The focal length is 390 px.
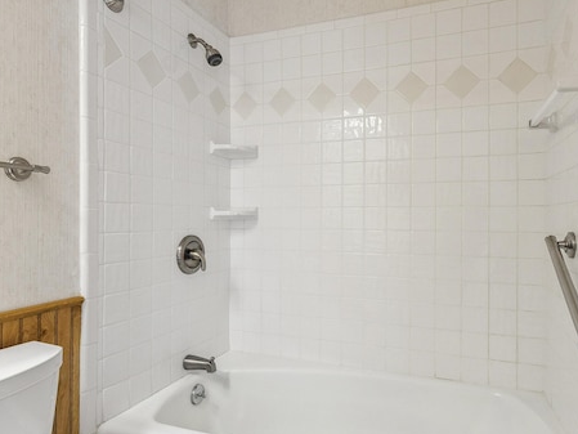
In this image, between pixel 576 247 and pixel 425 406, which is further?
pixel 425 406

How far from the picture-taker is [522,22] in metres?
1.53

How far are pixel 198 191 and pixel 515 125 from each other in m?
1.42

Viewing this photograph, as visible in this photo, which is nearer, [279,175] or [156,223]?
[156,223]

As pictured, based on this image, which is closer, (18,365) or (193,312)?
(18,365)

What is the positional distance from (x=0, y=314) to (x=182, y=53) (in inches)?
48.0

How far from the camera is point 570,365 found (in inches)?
46.4

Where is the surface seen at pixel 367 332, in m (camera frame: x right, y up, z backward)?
(0.38, -0.55, -1.81)

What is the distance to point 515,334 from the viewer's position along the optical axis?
1.54m

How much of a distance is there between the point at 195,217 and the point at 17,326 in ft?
2.67

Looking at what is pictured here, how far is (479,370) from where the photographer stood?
1598 mm

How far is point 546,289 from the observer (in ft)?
4.88

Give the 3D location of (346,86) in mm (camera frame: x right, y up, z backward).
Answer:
(283, 623, -1848)

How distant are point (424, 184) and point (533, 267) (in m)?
0.57

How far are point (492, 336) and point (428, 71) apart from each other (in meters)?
1.20

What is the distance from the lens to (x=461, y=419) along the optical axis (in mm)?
1556

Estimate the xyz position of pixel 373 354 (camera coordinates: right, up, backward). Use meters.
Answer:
(0.41, -0.65, -1.79)

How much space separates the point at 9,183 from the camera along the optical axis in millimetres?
1138

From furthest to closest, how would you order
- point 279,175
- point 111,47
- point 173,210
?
point 279,175
point 173,210
point 111,47

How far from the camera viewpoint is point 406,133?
1727 mm

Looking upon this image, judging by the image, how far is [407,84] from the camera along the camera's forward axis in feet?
5.67

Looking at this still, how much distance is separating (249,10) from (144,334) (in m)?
1.66

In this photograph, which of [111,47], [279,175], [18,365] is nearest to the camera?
[18,365]
